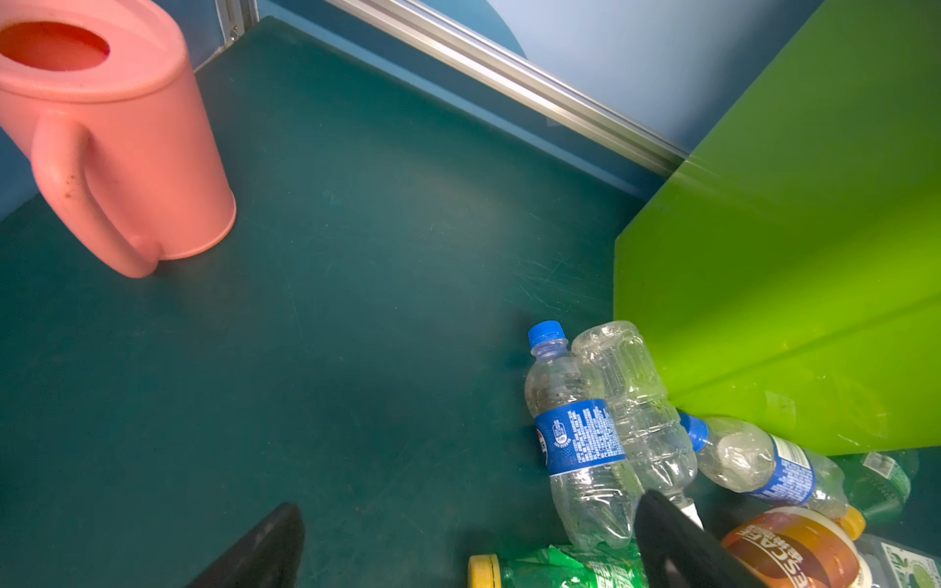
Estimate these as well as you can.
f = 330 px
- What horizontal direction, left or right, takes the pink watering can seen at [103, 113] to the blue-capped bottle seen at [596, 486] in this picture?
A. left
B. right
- B. right
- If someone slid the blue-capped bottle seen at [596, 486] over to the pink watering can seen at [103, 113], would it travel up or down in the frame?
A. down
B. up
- B. up
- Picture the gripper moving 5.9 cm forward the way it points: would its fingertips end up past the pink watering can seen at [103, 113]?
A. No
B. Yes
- A. No
